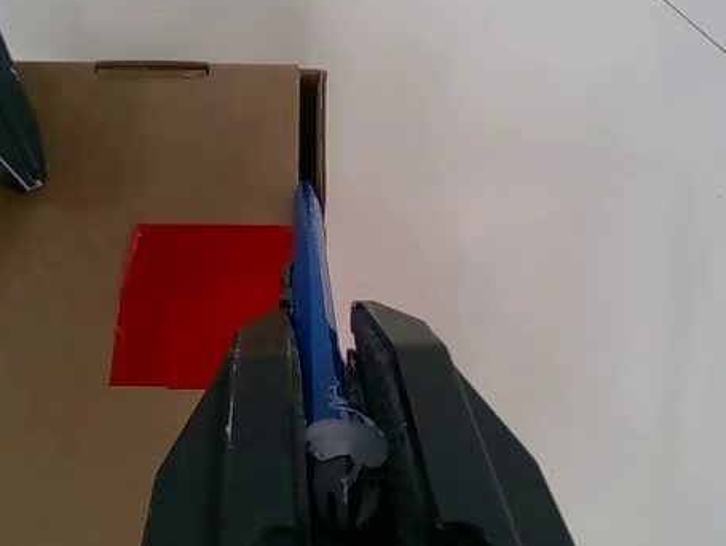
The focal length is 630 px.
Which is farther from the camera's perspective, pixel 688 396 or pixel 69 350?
pixel 688 396

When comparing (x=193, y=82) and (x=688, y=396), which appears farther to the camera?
(x=688, y=396)

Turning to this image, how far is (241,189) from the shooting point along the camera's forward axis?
154 millimetres

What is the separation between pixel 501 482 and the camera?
6.3cm

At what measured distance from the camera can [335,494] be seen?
65 millimetres

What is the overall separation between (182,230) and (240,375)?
0.286 feet

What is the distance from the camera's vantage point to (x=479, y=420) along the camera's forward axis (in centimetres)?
6.9

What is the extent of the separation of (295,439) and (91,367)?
0.089 m

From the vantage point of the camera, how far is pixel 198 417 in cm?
6.8

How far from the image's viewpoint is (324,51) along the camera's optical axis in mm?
258

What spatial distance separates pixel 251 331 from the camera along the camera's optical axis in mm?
81

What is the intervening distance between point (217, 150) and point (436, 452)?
0.115 m

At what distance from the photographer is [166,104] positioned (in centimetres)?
16.1

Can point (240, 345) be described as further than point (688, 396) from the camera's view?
No

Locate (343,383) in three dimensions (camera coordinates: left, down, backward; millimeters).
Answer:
(3, 14, -80)

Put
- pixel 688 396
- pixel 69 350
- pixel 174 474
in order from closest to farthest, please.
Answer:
pixel 174 474, pixel 69 350, pixel 688 396

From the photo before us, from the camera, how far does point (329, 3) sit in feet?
0.873

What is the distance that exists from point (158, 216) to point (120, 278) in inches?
0.72

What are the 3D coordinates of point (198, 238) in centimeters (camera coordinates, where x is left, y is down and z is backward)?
(4.0, -0.8, -14.9)

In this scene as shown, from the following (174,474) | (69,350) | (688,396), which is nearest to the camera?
(174,474)

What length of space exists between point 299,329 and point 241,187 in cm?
7.6

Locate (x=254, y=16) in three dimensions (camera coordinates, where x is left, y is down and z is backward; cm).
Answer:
(4.6, -10.9, -26.0)

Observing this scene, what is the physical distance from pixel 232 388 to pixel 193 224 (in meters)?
0.089
